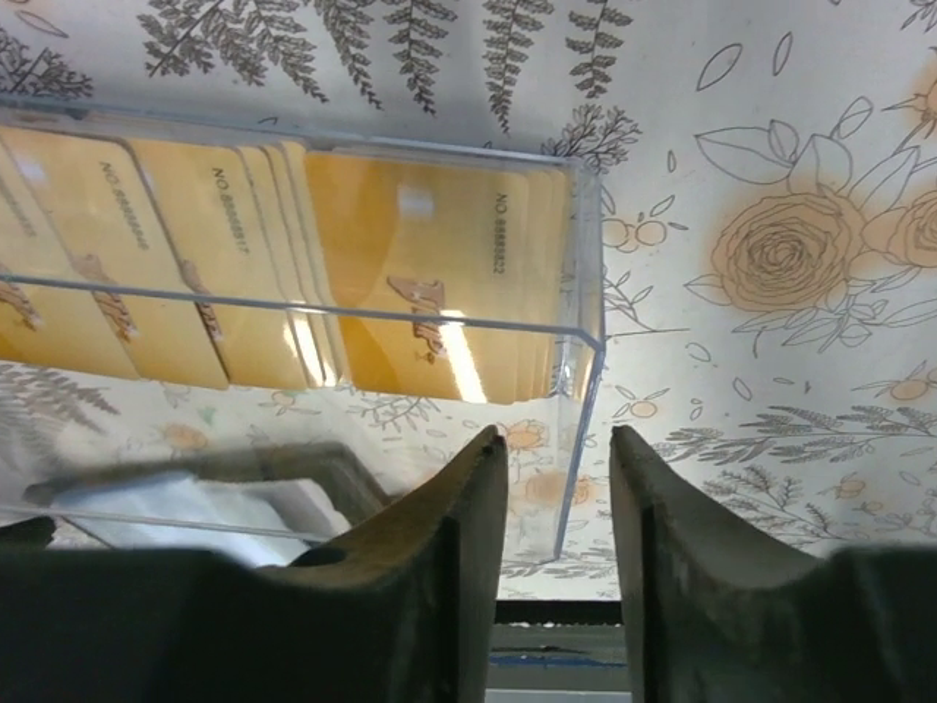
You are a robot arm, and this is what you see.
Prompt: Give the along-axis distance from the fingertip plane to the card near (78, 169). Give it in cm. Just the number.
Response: 5.1

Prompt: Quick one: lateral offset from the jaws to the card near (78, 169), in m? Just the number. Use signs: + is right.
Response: -0.116

